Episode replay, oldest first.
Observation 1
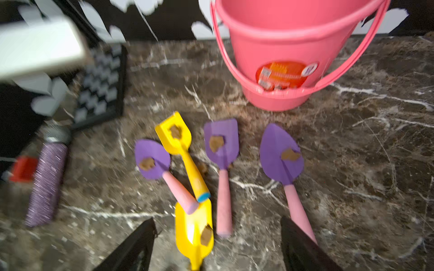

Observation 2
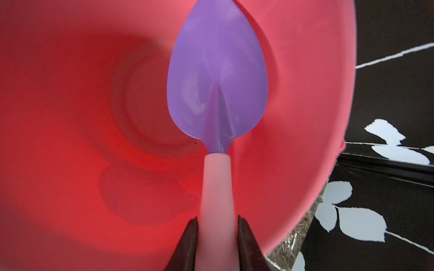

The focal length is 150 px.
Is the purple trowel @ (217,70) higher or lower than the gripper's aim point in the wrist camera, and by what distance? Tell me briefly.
Around 8.0 cm up, I think.
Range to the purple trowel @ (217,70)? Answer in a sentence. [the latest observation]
It's about 11.3 cm away.
